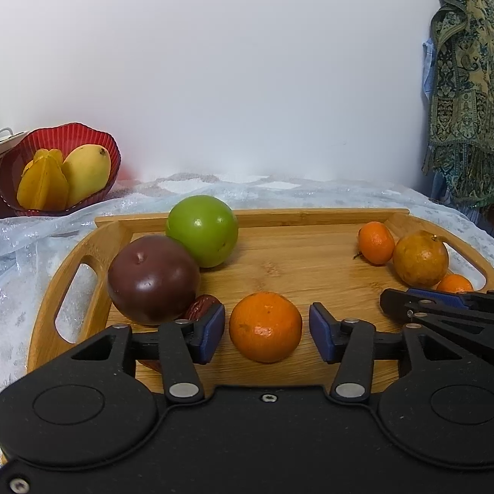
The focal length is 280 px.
Q1. Is the tangerine at pixel [265, 326] small enough across to fit a 3 cm opening?
A1. no

Q2. What's the depth of the green fruit at pixel [203, 224] in this frame, in cm?
A2. 20.8 cm

